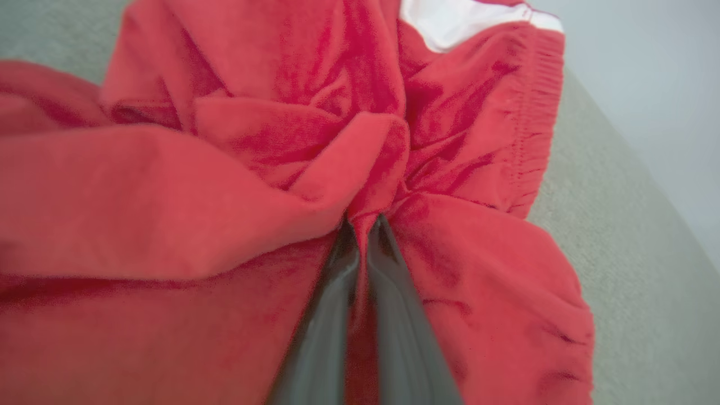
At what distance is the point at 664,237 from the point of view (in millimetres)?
209

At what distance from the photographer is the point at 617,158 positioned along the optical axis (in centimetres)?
20.2

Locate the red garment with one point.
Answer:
(225, 185)

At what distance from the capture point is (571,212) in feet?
0.512

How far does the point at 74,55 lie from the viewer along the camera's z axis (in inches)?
3.31

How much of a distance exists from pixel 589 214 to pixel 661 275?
0.100m

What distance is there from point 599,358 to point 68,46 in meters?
0.275

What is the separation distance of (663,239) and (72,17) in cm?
37.7

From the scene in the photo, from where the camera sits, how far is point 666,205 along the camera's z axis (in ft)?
0.745

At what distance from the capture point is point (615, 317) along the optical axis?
15.6cm

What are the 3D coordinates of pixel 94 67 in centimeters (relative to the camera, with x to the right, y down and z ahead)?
(-8.9, -4.9, 8.4)

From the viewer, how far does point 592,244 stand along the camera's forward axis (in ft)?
0.521

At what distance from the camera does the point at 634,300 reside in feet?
0.552

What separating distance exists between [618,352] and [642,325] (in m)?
0.036

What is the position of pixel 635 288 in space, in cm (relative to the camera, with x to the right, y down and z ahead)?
(18.1, 5.0, 17.1)

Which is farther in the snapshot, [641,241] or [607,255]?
[641,241]
